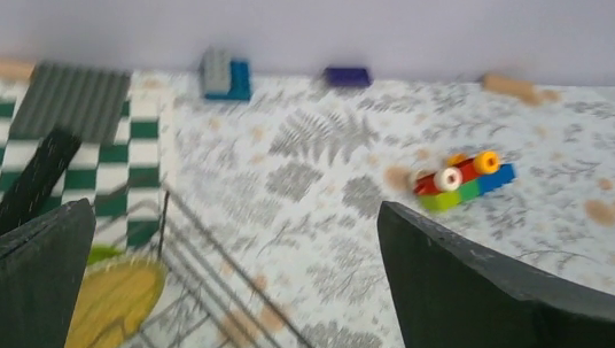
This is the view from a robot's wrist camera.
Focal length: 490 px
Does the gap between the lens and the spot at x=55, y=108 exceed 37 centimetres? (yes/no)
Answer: Yes.
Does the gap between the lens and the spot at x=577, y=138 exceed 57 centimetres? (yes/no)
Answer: Yes.
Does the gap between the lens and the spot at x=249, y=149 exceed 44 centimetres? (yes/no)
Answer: Yes.
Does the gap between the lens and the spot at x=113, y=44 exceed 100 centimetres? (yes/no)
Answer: No.
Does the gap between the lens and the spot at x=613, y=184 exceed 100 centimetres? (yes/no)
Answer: No.
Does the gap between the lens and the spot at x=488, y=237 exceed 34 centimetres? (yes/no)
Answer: Yes.
